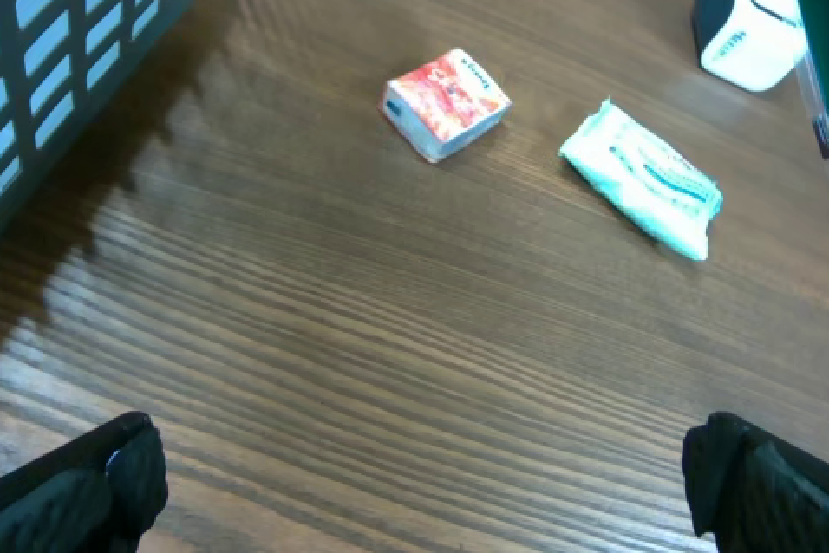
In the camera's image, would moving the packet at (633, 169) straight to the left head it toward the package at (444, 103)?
Yes.
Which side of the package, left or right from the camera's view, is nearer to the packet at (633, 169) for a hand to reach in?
Right.
